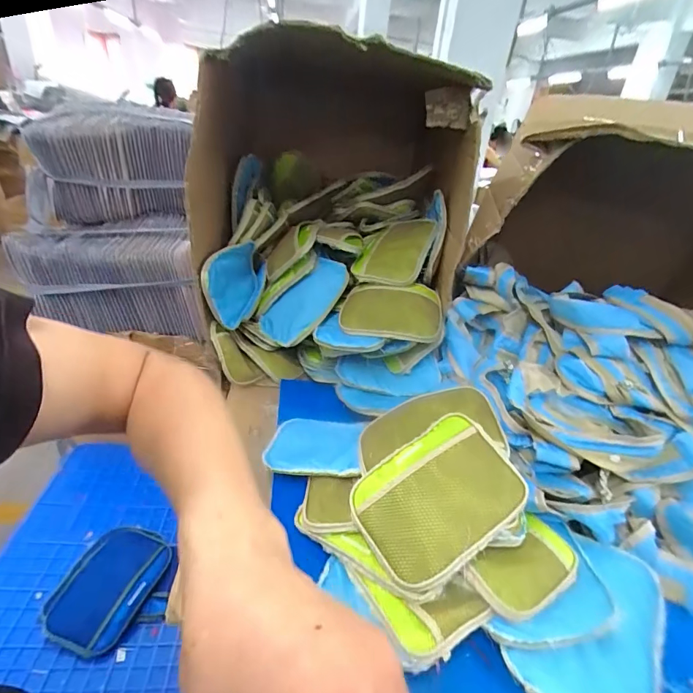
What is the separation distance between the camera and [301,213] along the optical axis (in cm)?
98.2

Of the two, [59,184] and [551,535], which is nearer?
[551,535]

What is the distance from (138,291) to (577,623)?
3.106 ft

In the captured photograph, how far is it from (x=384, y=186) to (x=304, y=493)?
2.215 ft

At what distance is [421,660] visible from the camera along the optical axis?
1.296 ft

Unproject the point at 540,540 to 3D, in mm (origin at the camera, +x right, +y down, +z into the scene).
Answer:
(222, 222, 478)

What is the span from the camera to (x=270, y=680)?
0.488ft

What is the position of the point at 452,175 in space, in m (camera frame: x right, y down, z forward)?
(0.217, -0.348, 0.853)

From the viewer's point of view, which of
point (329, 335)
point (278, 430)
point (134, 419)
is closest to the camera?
point (134, 419)

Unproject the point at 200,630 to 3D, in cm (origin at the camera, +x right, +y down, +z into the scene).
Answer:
(-5.9, 11.5, 17.0)

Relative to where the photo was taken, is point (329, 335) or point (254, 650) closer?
point (254, 650)

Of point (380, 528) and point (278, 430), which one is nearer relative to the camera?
point (380, 528)

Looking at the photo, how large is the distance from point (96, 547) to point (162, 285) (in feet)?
1.771

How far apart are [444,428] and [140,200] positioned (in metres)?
0.953

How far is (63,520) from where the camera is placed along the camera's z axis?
872 mm

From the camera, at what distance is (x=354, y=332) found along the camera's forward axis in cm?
75.3

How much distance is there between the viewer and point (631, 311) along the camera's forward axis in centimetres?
68.1

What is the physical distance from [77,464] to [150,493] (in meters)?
0.214

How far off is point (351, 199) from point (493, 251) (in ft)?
1.379

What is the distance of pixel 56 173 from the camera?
102.1 cm

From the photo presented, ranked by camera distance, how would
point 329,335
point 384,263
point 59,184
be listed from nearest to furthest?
point 329,335 < point 384,263 < point 59,184

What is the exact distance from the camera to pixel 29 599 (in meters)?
0.726

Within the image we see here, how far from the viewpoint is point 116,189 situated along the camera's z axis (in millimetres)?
1026
